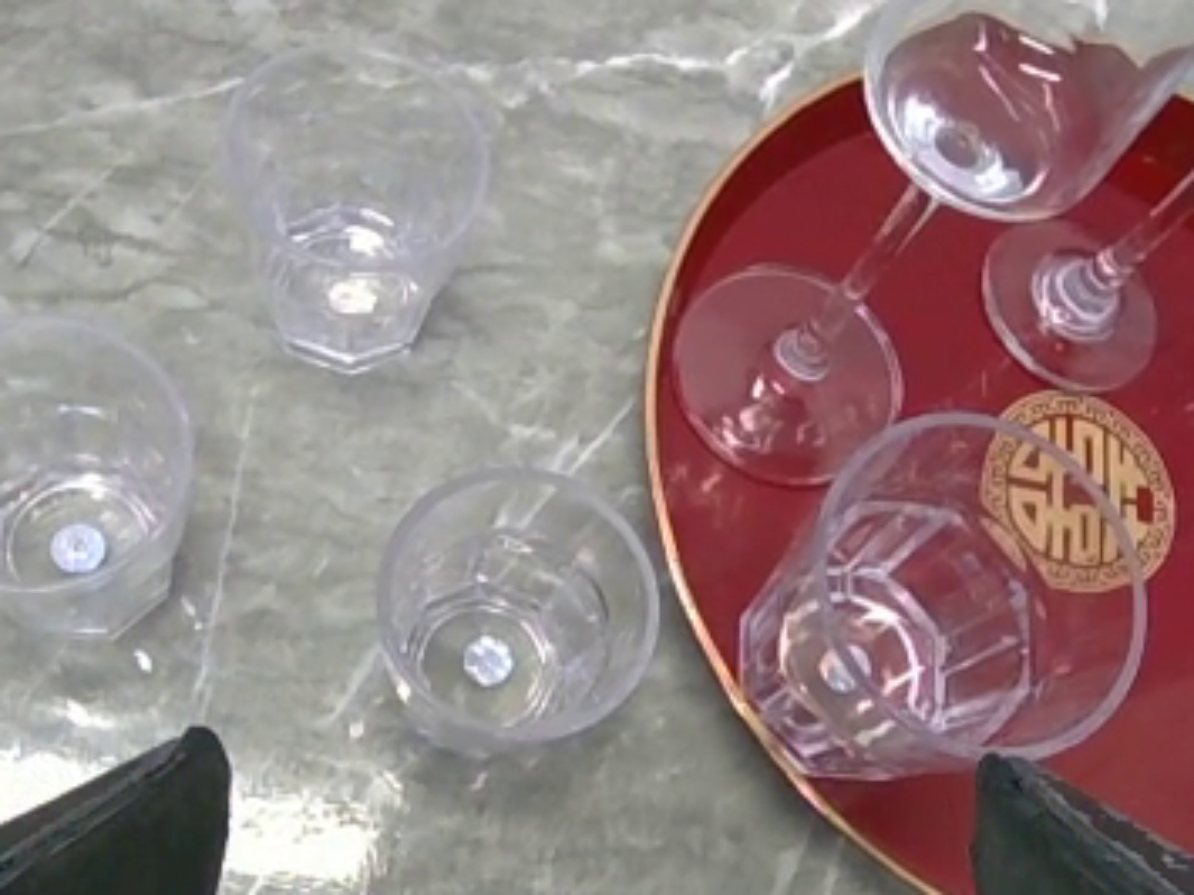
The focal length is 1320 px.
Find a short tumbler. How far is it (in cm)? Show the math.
Pixel: (35, 445)
Endpoints: (33, 317), (33, 630)
Apparent size = 630 − 317 = 313 px
Actual size ≈ 8.6 cm
Depth = focal length × actual size / apparent size = 1320 × 8.6 / 313 = 36.3 cm
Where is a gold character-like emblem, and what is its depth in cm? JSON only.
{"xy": [1037, 509], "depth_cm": 34.6}
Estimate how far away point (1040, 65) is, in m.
0.258
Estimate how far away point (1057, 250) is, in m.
0.446
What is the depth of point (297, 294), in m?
0.376
